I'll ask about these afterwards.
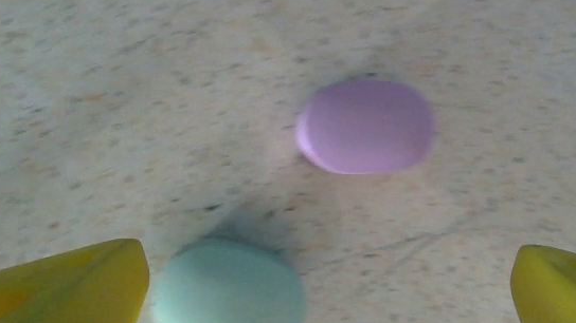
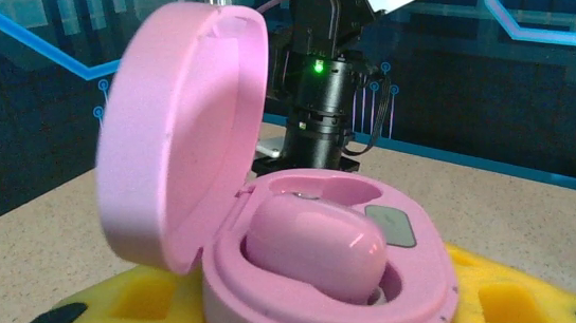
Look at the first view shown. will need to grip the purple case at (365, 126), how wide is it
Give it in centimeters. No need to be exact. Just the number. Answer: 4
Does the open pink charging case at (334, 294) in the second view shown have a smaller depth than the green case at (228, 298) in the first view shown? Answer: yep
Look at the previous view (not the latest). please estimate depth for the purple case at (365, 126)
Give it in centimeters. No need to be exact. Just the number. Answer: 17
